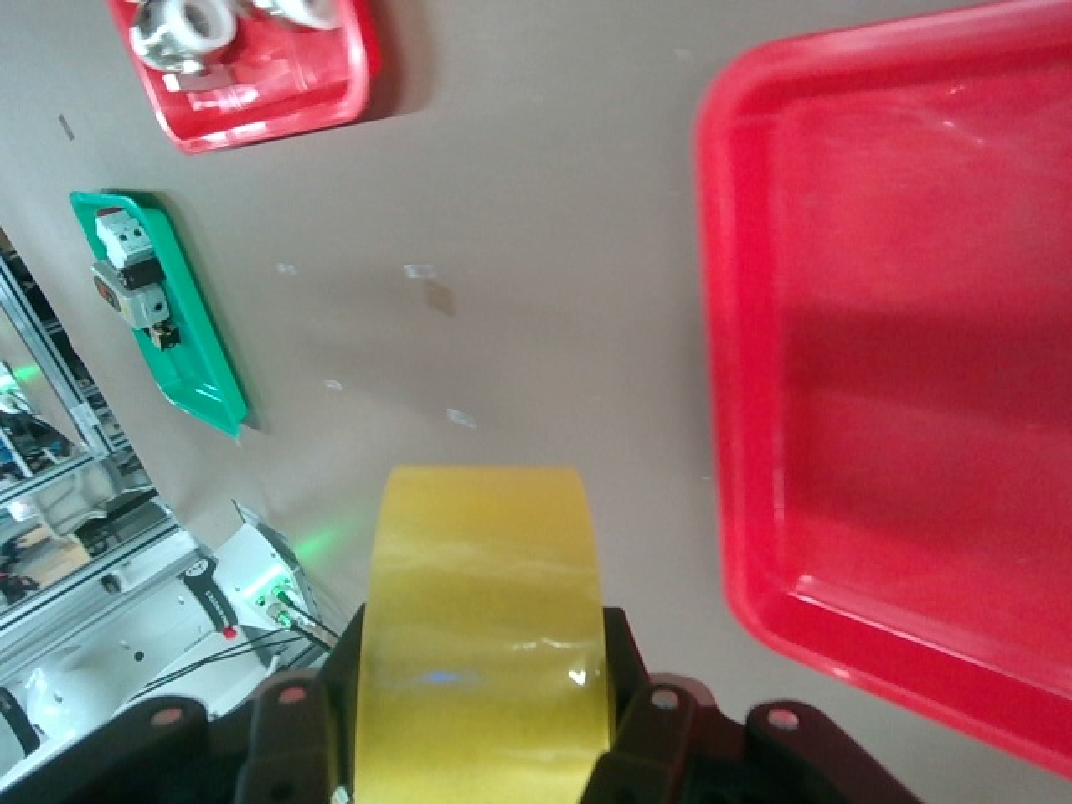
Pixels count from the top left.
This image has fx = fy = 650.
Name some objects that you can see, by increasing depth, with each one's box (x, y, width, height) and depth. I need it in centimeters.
1. red plastic tray: [698, 0, 374, 776]; 26.9 cm
2. red plastic tray: [107, 0, 272, 154]; 49.0 cm
3. green plastic tray: [70, 193, 178, 244]; 97.6 cm

